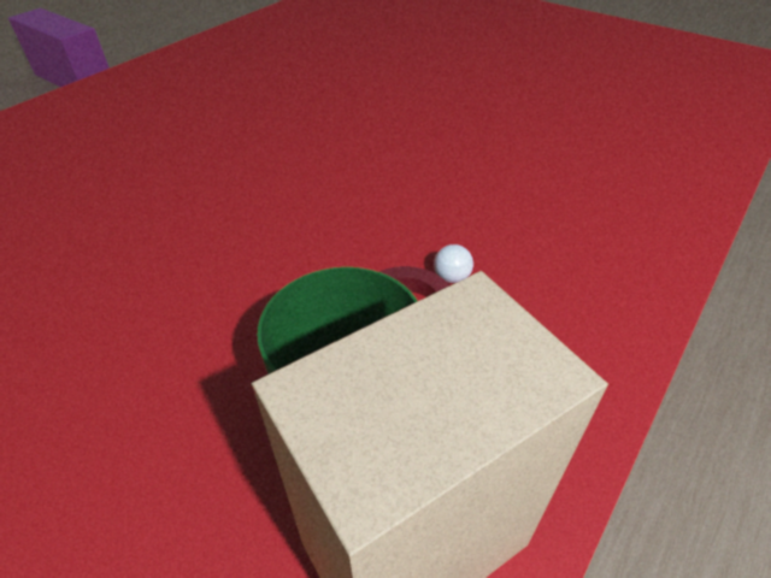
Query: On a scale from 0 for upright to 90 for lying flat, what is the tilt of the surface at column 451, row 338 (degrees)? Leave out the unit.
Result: 90
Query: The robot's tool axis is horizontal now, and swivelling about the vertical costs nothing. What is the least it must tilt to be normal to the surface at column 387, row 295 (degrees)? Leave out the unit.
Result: 3
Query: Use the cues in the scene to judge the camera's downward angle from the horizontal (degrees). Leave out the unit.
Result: 46
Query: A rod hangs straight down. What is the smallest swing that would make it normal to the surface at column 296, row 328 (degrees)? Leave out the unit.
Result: 85
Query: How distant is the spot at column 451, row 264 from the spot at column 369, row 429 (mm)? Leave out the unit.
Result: 392
